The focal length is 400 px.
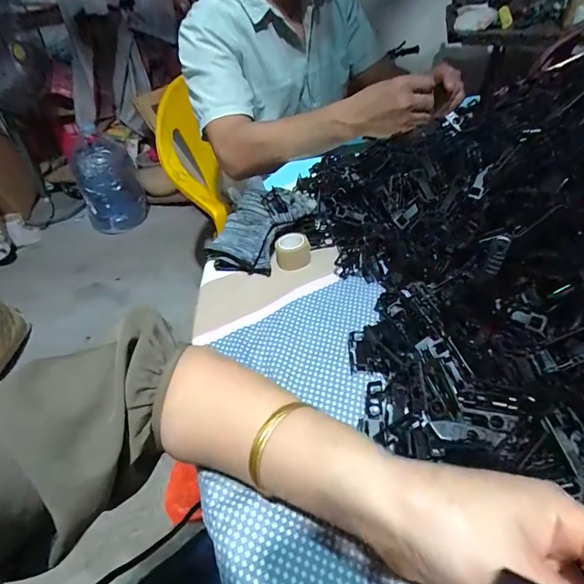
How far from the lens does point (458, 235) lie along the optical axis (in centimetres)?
37.6

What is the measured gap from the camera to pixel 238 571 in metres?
0.237

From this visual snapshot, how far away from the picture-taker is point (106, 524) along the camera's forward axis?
965mm

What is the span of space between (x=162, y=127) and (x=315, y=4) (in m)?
0.589

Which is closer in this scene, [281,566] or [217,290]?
[281,566]

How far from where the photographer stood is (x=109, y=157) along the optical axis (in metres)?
2.077

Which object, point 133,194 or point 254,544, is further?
point 133,194

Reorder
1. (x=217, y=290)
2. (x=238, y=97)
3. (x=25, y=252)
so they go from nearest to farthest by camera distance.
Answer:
(x=217, y=290), (x=238, y=97), (x=25, y=252)

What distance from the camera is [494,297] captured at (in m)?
0.328

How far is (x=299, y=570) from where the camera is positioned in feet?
0.768

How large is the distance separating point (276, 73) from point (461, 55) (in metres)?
1.766

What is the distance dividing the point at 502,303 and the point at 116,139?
2.520m

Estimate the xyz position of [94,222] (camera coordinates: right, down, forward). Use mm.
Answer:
(-1086, -385, 2221)

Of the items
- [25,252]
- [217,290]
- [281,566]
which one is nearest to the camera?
[281,566]

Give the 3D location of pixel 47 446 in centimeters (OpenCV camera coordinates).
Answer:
(-13.0, 8.2, 21.5)

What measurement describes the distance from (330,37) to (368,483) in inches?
38.51

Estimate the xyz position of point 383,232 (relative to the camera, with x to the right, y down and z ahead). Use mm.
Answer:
(95, -62, 419)

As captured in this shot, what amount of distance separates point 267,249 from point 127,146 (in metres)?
2.323

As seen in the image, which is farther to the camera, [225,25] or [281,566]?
[225,25]

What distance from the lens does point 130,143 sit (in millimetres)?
2417

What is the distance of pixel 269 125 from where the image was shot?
69.3cm

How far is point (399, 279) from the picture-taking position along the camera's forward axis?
40.0 cm

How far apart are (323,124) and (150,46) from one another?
2.180 metres
